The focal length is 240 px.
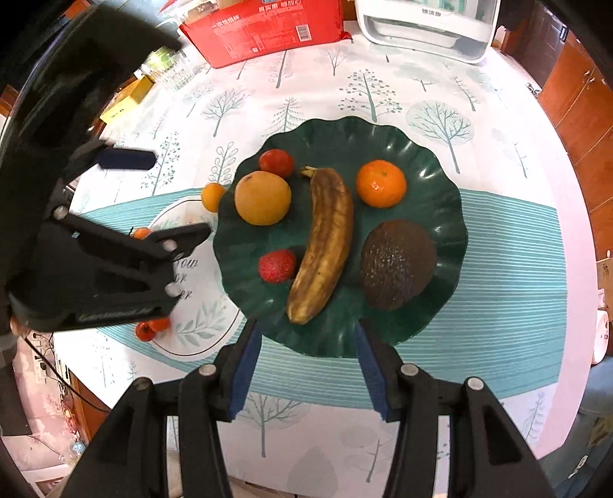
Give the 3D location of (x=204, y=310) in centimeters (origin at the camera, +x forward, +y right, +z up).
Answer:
(23.9, -11.4, -5.2)

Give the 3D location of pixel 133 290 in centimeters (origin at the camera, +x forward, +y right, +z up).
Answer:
(8.2, -7.7, -1.2)

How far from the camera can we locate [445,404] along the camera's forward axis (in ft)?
0.205

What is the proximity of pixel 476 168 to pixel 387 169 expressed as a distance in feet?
0.442

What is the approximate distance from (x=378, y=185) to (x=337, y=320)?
121 mm

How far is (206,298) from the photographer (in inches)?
9.49

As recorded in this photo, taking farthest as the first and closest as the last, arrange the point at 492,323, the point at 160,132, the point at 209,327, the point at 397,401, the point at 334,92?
the point at 160,132 → the point at 334,92 → the point at 209,327 → the point at 492,323 → the point at 397,401

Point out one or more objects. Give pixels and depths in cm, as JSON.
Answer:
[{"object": "large yellow-orange fruit", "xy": [263, 197], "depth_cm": 19.4}, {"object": "dark green scalloped plate", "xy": [441, 215], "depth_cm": 18.9}, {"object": "tree-print tablecloth", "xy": [345, 88], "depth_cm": 26.4}, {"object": "red tomato-like fruit", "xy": [277, 162], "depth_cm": 21.7}, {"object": "dark avocado", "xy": [399, 264], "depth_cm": 15.4}, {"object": "small orange fruit", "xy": [213, 196], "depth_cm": 23.5}]

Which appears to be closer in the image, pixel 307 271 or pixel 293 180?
pixel 307 271

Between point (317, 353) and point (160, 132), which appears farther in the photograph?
point (160, 132)

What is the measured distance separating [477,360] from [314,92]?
1.289 feet

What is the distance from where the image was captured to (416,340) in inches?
7.56

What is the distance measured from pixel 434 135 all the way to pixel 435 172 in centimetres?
8.0

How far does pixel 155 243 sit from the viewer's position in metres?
0.102

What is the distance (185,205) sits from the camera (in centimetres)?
27.4

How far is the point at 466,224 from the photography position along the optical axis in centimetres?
20.2

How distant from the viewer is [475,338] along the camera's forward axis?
0.178m

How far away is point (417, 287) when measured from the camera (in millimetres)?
154
